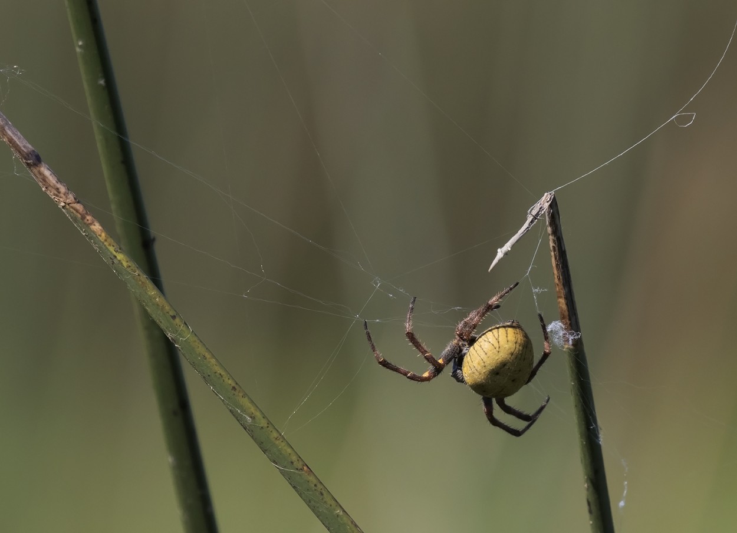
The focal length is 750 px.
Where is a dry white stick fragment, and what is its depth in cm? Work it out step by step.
Pixel: (525, 226)
Edge pixels: (489, 271), (553, 192)
Size in pixels = √((553 − 489)² + (271 − 192)²) = 102 px
Actual size ≈ 1.2 cm
Distance from the camera = focal length × actual size ÷ size in pixels = 750 × 1.2 ÷ 102 = 8.8 cm
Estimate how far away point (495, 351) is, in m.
0.133
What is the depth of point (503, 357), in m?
0.132
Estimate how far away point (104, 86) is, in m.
0.084
